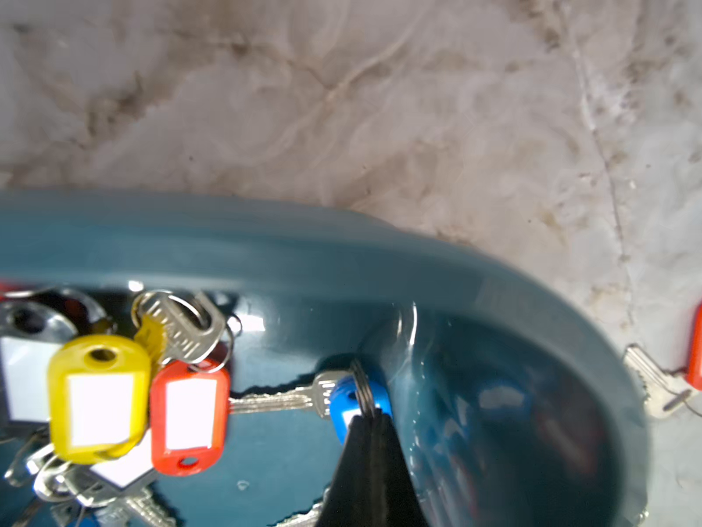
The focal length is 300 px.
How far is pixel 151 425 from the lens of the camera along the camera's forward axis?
0.333 feet

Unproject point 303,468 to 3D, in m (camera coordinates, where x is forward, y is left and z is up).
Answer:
(0.124, 0.019, -0.079)

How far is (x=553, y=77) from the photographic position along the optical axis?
0.081 m

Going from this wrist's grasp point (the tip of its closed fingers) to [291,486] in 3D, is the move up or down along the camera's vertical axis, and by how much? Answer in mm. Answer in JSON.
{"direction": "down", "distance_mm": 37}

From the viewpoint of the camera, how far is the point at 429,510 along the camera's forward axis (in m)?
0.117

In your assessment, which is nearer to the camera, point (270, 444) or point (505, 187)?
point (505, 187)

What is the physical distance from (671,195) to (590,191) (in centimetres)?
3.2

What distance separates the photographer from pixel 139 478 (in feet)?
0.376

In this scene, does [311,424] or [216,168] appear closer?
[216,168]

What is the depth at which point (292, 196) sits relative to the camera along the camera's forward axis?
0.293 ft

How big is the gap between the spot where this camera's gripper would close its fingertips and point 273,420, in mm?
42

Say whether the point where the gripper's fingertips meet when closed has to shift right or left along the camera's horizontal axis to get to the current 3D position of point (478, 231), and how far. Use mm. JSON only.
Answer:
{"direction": "right", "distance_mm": 35}

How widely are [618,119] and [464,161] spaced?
51 millimetres

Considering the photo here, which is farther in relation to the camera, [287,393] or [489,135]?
[287,393]

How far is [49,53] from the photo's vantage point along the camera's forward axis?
0.246 ft

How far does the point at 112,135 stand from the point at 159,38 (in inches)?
1.03

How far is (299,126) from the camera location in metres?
0.083

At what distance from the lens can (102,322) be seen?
89mm

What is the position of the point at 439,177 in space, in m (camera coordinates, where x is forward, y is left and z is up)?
(0.089, -0.028, 0.025)

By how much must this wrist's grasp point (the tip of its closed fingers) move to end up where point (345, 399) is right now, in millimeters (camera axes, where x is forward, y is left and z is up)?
(10, 10, 5)

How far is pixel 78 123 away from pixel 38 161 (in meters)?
0.015

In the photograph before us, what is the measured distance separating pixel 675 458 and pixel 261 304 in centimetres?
23.1

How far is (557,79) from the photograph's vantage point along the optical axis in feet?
0.267

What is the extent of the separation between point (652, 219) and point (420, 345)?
94 millimetres

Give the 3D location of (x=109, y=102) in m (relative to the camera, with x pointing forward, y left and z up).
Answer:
(0.079, 0.060, 0.038)
